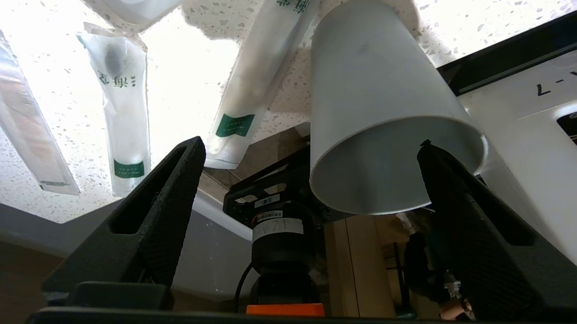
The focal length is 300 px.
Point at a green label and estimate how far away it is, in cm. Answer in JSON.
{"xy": [233, 125], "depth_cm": 24.7}
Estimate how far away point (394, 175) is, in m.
0.168
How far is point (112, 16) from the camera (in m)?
0.192
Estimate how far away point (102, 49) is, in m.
0.190
